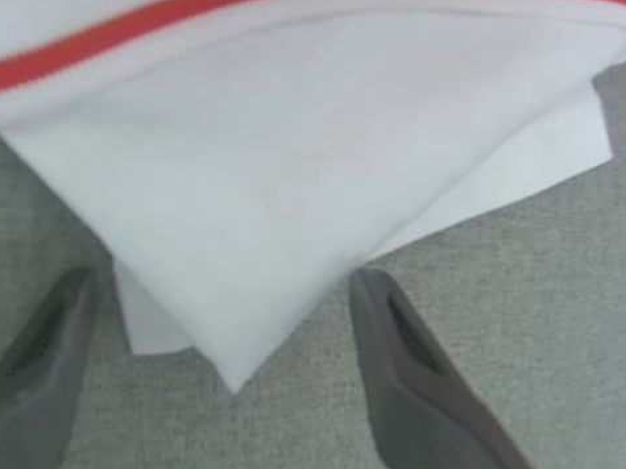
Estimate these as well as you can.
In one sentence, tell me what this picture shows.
A white piece of fabric with a red stripe lies over another white piece on a grey woven-looking surface, with two dark gripper fingers reaching in from the bottom.
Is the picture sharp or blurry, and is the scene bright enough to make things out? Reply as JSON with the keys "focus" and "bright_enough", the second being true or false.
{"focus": "blurry", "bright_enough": true}
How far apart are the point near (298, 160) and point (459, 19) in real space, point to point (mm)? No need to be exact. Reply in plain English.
A straight line from the point near (298, 160) to point (459, 19) would be 36 millimeters long.
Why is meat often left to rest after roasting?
So it keeps its juices when cut
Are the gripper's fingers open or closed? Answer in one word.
Open
